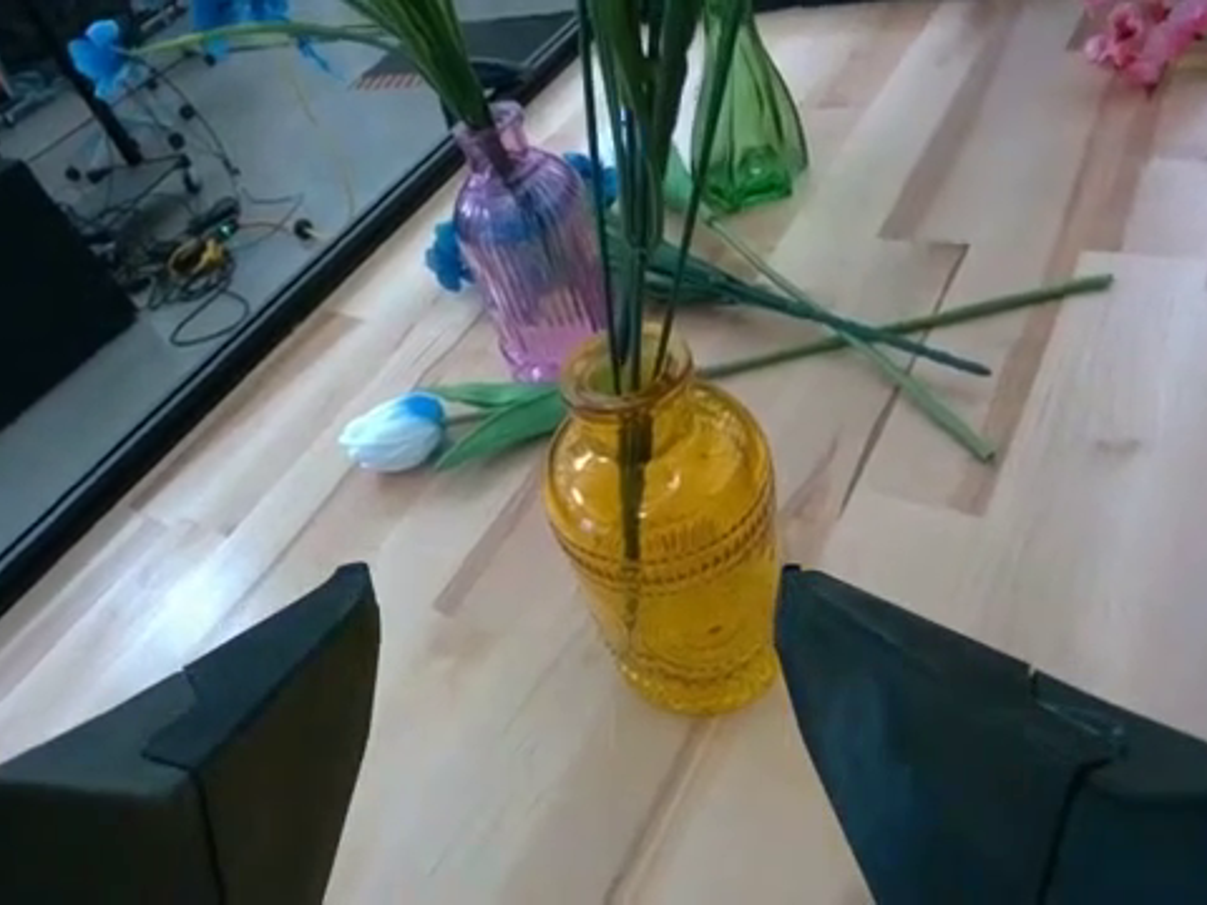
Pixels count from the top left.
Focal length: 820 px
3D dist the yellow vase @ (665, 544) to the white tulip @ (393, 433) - 20 cm
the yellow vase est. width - 6 cm
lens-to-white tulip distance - 38 cm
